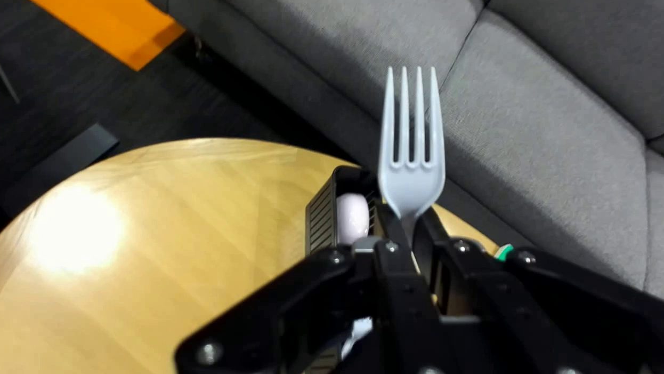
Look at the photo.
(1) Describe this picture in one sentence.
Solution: A black gripper holds a light-coloured fork above a round wooden table with a black basket on it, next to a grey sofa.
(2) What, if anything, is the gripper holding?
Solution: It is holding a light-coloured fork.
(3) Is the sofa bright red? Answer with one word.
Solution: No
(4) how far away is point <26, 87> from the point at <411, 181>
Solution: around 1.239 m
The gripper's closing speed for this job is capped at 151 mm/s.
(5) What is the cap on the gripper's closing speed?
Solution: 151 mm/s
